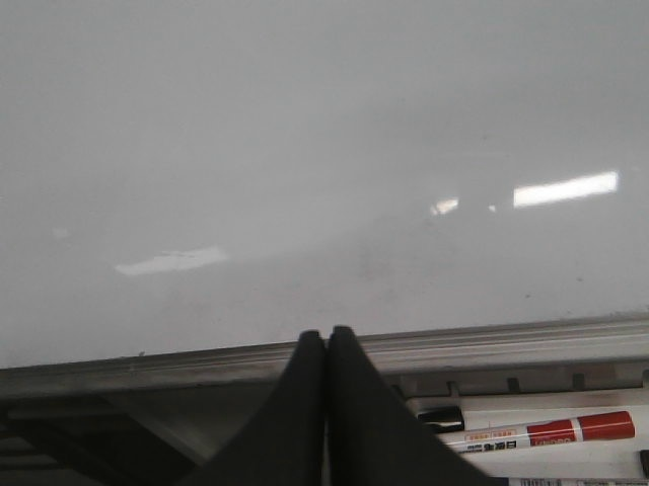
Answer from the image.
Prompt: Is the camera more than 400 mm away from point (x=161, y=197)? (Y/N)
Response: N

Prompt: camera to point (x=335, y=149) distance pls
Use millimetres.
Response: 238 mm

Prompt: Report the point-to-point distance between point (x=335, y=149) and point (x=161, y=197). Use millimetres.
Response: 101 mm

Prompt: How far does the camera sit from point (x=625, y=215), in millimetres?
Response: 204 mm

